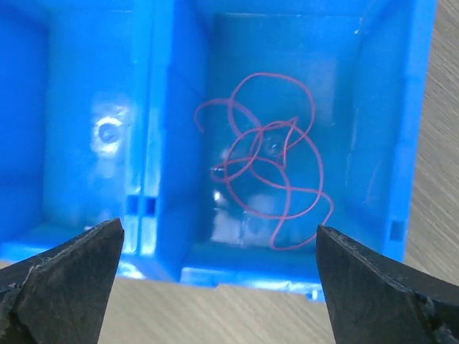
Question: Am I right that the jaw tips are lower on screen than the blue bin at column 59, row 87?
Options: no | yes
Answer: yes

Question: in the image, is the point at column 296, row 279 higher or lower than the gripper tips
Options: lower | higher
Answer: lower

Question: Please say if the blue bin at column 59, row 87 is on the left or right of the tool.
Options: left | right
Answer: left

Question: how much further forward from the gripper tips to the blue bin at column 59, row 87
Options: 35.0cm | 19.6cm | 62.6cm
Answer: 19.6cm

